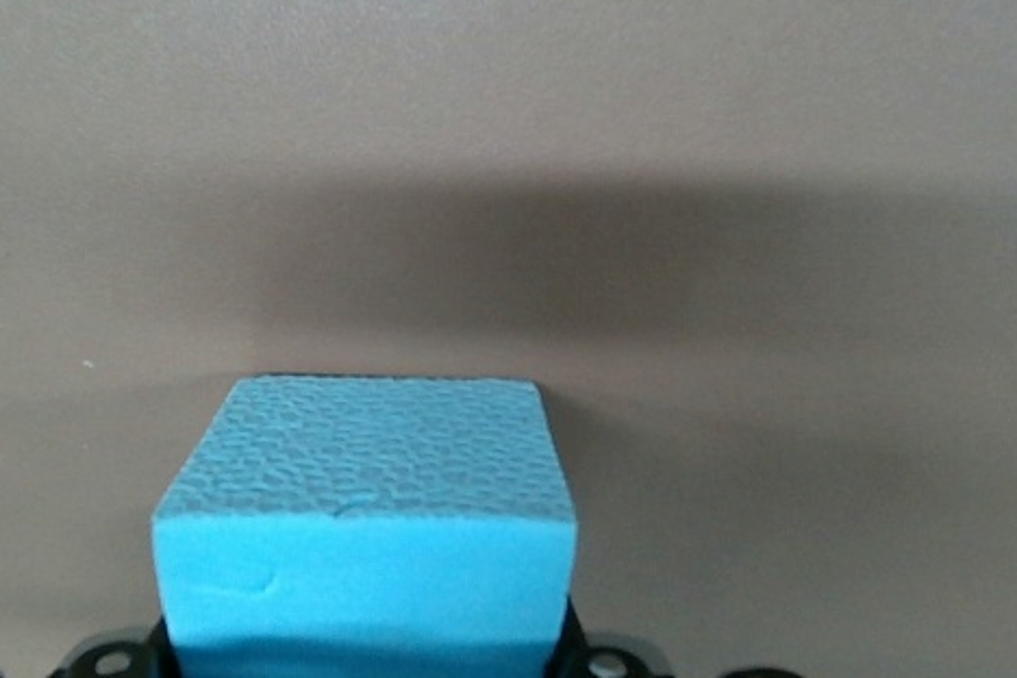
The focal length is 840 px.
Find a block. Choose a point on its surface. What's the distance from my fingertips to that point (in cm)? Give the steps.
Where the fingertips would meet: pixel (386, 590), depth ≈ 16.4 cm
Block: pixel (366, 535), depth ≈ 11.2 cm
Ahead = object depth − fingertip depth = 11.2 − 16.4 = -5.2 cm
Right of the fingertips ≈ 0.1 cm
Down from the fingertips ≈ -2.6 cm
Distance = √(ahead² + right² + down²) = √((-5.2)² + 0.1² + (-2.6)²) = 5.8 cm
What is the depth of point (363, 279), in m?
0.172
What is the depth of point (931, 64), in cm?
15.3
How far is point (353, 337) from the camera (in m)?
0.175
